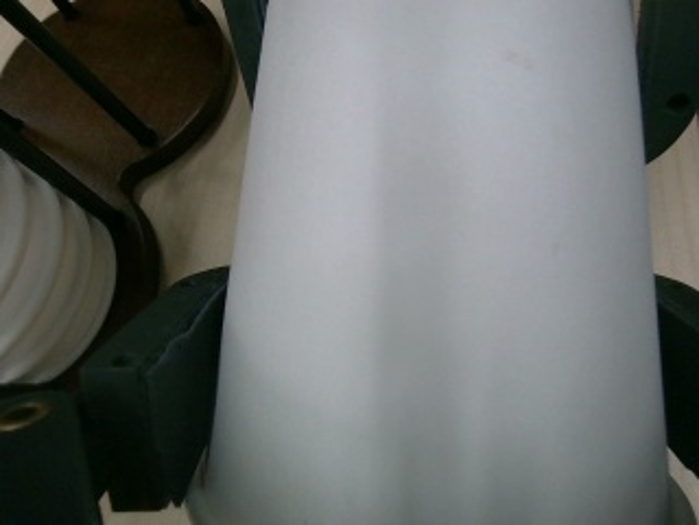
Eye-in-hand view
**Question:** Am I right that the surface at 247,335 is closer to the camera than the surface at 180,42, or not? Yes or no?
**Answer:** Yes

**Question:** Which one is less deep in the scene, the surface at 693,261 or the surface at 691,388?
**Answer:** The surface at 691,388

**Question:** Depth reading at the surface at 289,287, in mm?
**Answer:** Approximately 61 mm

**Question:** In this picture, how far from the camera is the surface at 167,383, in mm?
**Answer:** Approximately 66 mm

**Question:** What is the distance between the surface at 247,335 and the surface at 175,110, measured point to point, in mm?
**Answer:** Approximately 167 mm

**Question:** How far away does the surface at 175,110 sit from the point where this was shot, in mm?
**Answer:** Approximately 204 mm

**Question:** Kindly provide the distance between the surface at 167,383 and the surface at 693,261. Answer in mm.
**Answer:** Approximately 160 mm

